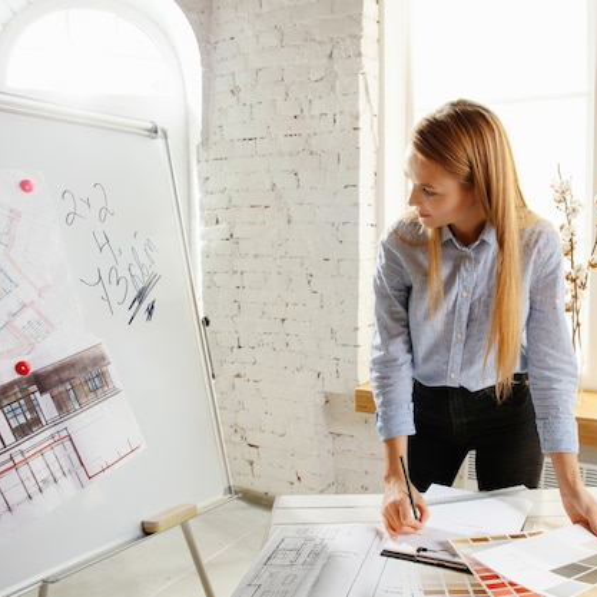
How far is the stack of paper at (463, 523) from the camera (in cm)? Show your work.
Edges: (381, 553), (528, 491)
True size across the view: about 29.0 cm
Size in the image = sqrt((528 - 381)^2 + (553 - 491)^2) = 160 px
Focal length: about 600 px
Distance = focal length * true size / size in the image = 600 * 29.0 / 160 = 108.8 cm
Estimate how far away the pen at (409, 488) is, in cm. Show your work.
Edges: (400, 454), (418, 521)
True size across the view: about 12.3 cm
Size in the image = sqrt((418 - 400)^2 + (521 - 454)^2) = 69 px
Distance = focal length * true size / size in the image = 600 * 12.3 / 69 = 107.0 cm
